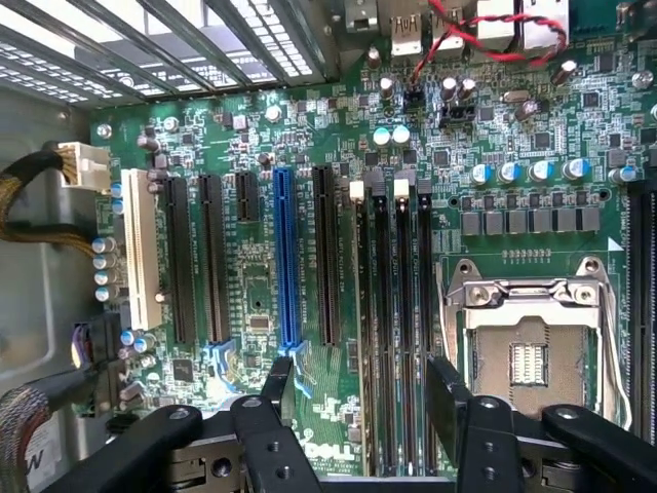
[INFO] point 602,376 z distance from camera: 185 millimeters
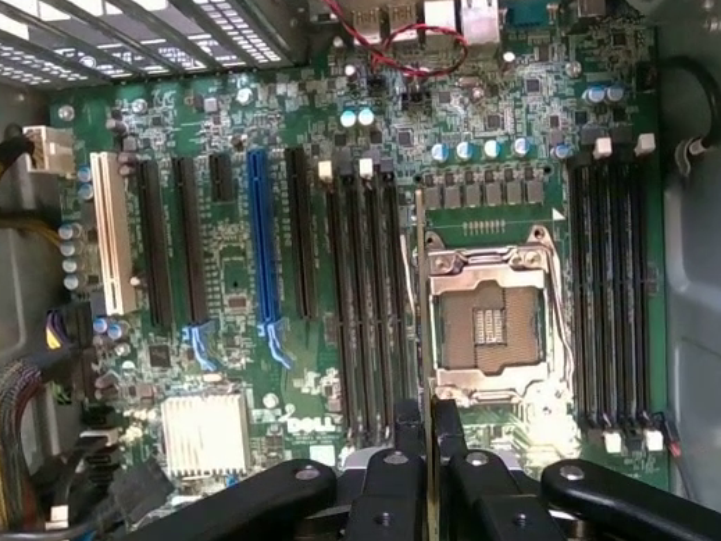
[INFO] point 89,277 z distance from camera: 308 millimeters
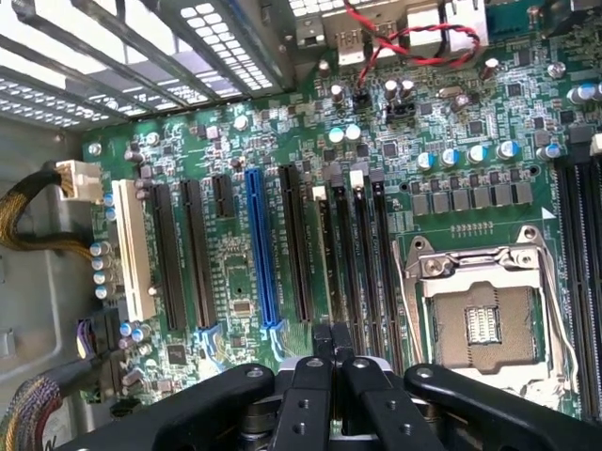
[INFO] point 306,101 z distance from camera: 212 millimeters
